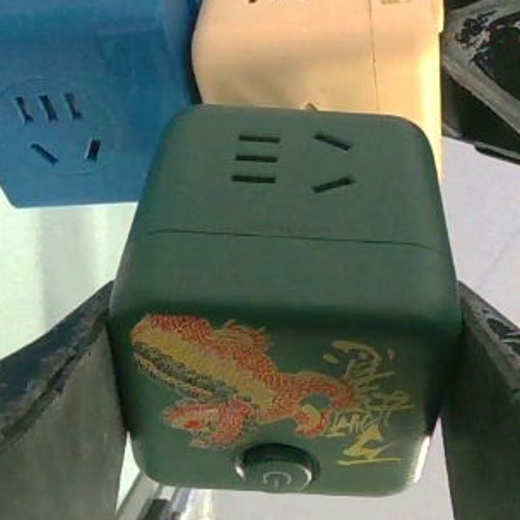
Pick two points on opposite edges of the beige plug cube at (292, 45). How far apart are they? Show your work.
Physical size ~ 5.7 cm
Edge pixels: (194, 44), (437, 47)
Apparent size = sqrt((437 - 194)**2 + (47 - 44)**2) = 243 px
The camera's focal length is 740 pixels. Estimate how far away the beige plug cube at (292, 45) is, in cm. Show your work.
Distance from the camera = focal length * physical size / apparent size = 740 * 5.7 / 243 = 17.4 cm
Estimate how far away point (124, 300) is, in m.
0.113
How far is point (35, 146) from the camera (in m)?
0.190
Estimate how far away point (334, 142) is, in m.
0.142
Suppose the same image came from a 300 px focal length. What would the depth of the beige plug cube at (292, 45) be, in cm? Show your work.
Distance from the camera = focal length * physical size / apparent size = 300 * 5.7 / 243 = 7.0 cm
